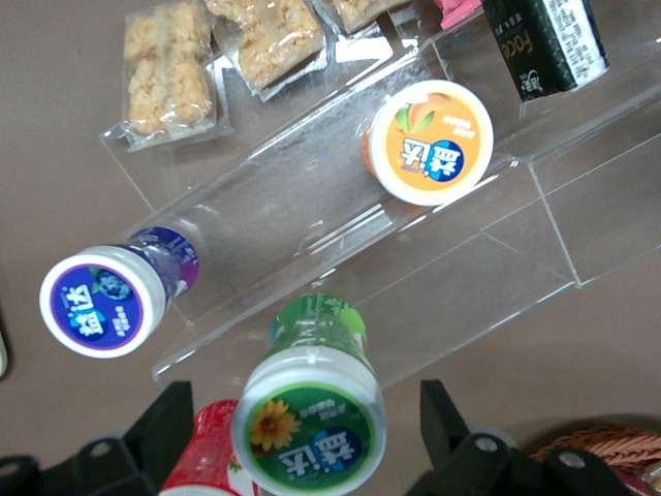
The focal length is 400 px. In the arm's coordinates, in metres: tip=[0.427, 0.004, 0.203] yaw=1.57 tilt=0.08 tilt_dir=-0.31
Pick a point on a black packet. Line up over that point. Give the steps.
Black packet: at (549, 41)
Going straight down, the gripper lands at: (310, 385)
Offset right in the image ≈ 0.117 m
Offset up in the image ≈ 0.140 m
Image right, in the arm's axes = (cos(yaw), sin(yaw)) = (cos(1.57), sin(1.57)) = (0.001, 1.000)
Image up, in the arm's axes = (-sin(yaw), cos(yaw)) = (-1.000, 0.001)
Move = offset right · image right + offset up · image up = 0.117 · (0.001, 1.000) + 0.140 · (-1.000, 0.001) = (-0.140, 0.117) m
Goal = tip + move = (0.427, 0.004) + (-0.140, 0.117) = (0.287, 0.121) m
Distance to move = √((-0.140)² + 0.117²) = 0.182 m
Lined up already (within 0.02 m)? 0.182 ≥ 0.02, so no
